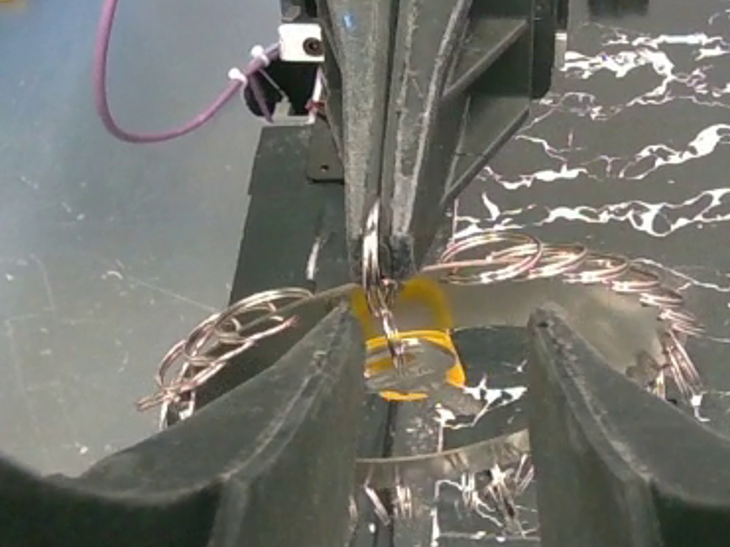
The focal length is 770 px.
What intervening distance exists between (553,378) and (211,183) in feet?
1.677

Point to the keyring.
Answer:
(244, 321)

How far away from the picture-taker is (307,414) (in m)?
0.093

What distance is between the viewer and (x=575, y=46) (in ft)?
1.908

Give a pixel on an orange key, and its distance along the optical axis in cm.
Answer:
(406, 335), 15.6 cm

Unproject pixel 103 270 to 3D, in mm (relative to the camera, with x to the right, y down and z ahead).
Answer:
(-185, -3, 574)

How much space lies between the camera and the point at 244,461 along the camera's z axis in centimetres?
7.7

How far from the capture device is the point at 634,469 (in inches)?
2.80

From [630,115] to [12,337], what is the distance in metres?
0.463

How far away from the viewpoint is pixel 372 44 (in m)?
0.149

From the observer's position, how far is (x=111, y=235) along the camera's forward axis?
589 mm

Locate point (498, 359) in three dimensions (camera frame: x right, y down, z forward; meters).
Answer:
(0.083, 0.052, 0.473)

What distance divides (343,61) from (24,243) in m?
0.515

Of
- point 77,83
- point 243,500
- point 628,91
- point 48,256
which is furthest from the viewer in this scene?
point 77,83

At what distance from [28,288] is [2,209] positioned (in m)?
0.085

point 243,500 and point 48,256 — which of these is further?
point 48,256

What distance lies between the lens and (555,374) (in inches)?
4.17

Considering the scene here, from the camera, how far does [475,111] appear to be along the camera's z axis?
0.186 m

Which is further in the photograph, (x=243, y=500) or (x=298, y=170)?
(x=298, y=170)
